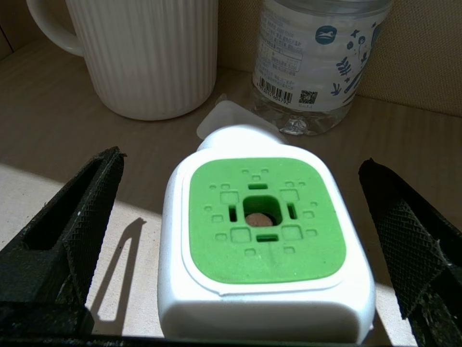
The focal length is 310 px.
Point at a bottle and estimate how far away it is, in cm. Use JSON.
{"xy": [319, 33], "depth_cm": 16.8}
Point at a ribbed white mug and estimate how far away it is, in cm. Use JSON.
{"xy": [146, 44], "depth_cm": 19.4}
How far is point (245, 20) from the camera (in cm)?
24.5
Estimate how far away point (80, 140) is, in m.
0.23
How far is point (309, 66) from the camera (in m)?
0.18
